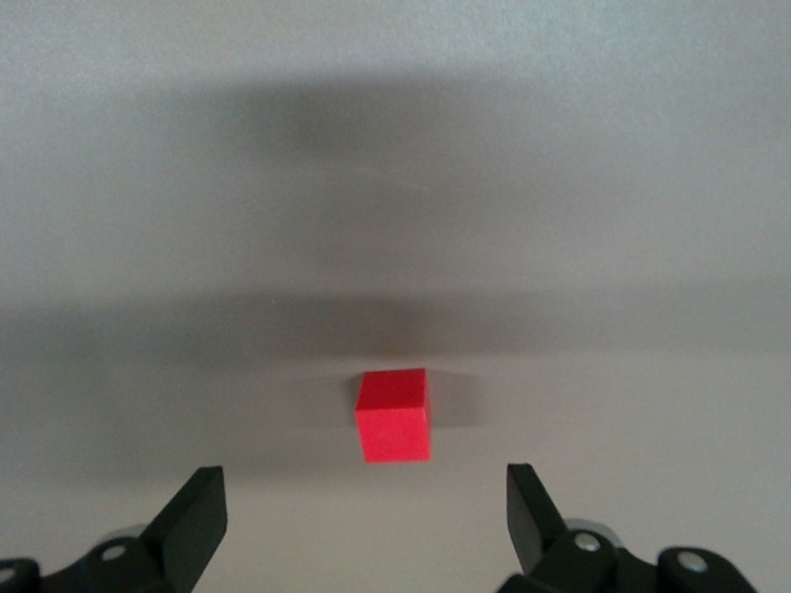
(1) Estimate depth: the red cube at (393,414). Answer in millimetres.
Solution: 240 mm.
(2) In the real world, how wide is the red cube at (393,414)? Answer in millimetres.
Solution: Best guess: 37 mm.
